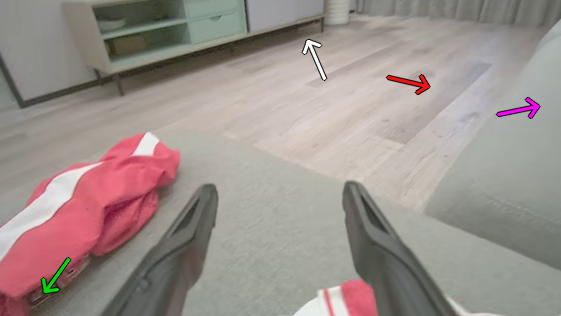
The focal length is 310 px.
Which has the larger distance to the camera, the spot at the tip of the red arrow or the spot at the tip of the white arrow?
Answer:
the spot at the tip of the white arrow
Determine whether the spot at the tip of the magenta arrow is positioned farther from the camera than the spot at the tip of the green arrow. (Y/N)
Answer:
Y
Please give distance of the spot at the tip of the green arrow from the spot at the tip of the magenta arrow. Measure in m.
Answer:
0.76 m
